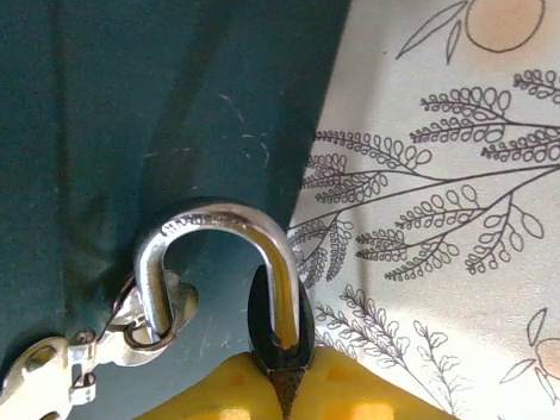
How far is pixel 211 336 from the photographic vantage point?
0.351 ft

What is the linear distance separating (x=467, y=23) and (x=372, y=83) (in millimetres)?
20

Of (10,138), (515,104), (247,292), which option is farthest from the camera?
(247,292)

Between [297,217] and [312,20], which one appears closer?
[312,20]

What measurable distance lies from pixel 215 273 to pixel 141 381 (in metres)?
0.027

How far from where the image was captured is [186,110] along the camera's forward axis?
7.0cm

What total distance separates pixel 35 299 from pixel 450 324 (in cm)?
7.6

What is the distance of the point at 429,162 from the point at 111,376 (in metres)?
0.072

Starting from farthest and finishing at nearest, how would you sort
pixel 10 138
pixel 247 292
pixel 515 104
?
pixel 247 292 → pixel 515 104 → pixel 10 138

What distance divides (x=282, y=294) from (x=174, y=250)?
2.1cm

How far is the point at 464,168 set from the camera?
0.275 feet

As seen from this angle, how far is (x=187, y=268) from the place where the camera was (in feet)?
0.290

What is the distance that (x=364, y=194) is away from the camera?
0.099m

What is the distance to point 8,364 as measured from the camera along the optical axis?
6.6cm

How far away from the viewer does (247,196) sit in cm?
9.3

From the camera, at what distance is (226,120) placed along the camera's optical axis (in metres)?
0.077

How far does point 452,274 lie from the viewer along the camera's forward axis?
0.091 meters

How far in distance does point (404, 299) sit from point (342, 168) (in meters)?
0.031

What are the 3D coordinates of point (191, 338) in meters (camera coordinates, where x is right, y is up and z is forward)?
(-0.019, -0.028, 0.102)

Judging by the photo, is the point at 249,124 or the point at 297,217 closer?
the point at 249,124

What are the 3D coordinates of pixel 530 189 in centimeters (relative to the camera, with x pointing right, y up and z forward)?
(4.2, 0.3, 7.8)

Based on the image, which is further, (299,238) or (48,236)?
(299,238)

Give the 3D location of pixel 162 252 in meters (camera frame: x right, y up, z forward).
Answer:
(-0.019, -0.007, 0.075)
